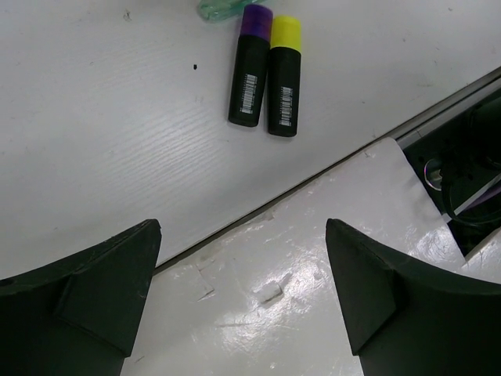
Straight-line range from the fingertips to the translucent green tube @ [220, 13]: 19.7 centimetres.
